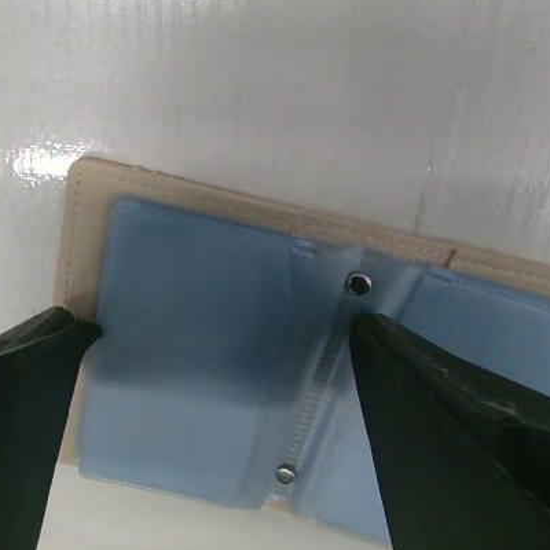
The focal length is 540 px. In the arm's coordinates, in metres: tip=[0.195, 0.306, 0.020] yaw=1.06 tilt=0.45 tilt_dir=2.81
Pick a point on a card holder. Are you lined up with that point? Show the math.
Card holder: pixel (217, 374)
Where the gripper would land: (215, 322)
Offset right in the picture ≈ 0.001 m
Offset up in the picture ≈ -0.018 m
Picture right, in the arm's axes = (cos(yaw), sin(yaw)) = (cos(1.06), sin(1.06)) = (0.489, 0.872)
Picture up, in the arm's axes = (-sin(yaw), cos(yaw)) = (-0.872, 0.489)
Move = offset right · picture right + offset up · picture up = 0.001 · (0.489, 0.872) + (-0.018) · (-0.872, 0.489) = (0.016, -0.008) m
Target = tip + move = (0.195, 0.306) + (0.016, -0.008) = (0.211, 0.298) m
Length of the move = √(0.016² + (-0.008)²) = 0.018 m
Lined up (within 0.02 m)? 0.018 < 0.02, so yes
